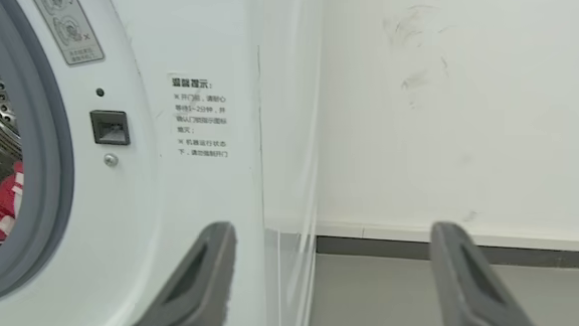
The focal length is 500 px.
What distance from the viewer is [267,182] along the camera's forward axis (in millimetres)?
320

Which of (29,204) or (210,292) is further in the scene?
(29,204)

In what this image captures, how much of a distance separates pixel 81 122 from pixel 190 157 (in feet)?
0.263

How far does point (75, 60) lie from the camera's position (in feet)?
1.018

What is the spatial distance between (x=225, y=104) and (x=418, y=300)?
0.714m

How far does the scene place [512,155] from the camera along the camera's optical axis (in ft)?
2.881

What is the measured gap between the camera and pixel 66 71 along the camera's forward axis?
1.030ft

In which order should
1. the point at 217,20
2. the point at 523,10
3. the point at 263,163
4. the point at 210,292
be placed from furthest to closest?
the point at 523,10
the point at 263,163
the point at 217,20
the point at 210,292

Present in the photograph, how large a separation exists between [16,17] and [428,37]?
0.670 m

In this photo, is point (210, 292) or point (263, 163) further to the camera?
point (263, 163)

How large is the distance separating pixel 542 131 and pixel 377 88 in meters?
0.305

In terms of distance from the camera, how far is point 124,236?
0.357 metres

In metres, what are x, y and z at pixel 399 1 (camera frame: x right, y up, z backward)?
(0.181, 0.264, -0.822)

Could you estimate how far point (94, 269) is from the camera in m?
0.373

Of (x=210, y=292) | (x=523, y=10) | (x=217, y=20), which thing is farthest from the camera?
(x=523, y=10)

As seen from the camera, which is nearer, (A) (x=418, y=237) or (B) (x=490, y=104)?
(B) (x=490, y=104)

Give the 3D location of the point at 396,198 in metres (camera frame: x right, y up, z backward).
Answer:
(0.210, -0.070, -0.952)

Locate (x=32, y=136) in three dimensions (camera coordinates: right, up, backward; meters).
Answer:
(-0.166, 0.017, -0.330)

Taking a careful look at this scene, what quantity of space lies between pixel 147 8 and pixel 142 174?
0.110 metres

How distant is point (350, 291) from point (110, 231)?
63.3 cm

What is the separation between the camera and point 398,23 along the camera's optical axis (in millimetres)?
835

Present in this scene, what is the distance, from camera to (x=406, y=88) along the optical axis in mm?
871

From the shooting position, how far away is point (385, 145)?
91.6cm
